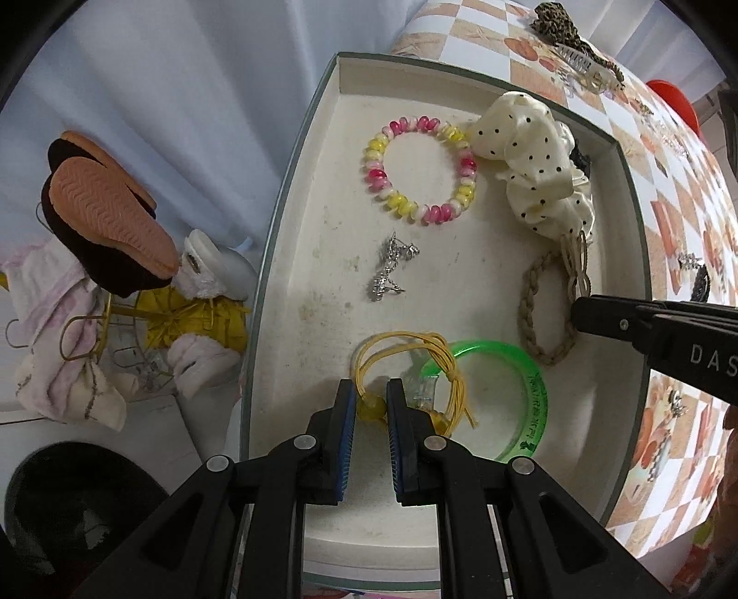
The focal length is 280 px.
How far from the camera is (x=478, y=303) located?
136 millimetres

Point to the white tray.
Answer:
(295, 194)

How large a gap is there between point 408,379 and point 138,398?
0.781m

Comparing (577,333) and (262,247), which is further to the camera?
(262,247)

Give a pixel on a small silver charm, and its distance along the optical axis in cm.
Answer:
(387, 267), 13.3 cm

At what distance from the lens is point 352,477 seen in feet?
0.419

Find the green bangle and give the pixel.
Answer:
(517, 396)

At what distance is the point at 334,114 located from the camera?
148 millimetres

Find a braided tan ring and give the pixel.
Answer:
(540, 314)

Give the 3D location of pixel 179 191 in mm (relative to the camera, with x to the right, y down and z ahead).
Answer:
(-342, -218, 387)

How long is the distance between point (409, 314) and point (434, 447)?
7.2 centimetres

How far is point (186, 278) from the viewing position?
0.484 metres

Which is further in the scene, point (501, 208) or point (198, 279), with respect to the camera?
point (198, 279)

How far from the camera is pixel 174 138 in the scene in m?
0.262

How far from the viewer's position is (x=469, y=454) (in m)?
0.069

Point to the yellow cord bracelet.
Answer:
[406,364]

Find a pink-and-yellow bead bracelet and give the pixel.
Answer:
[420,171]

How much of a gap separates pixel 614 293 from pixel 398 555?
0.693ft

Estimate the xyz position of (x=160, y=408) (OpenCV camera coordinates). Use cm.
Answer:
(-56.5, 25.0, 57.9)

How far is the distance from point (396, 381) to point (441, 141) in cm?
13.9

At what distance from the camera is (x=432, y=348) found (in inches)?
5.06

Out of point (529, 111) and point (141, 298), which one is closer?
point (529, 111)

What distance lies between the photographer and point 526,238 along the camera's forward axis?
140 millimetres
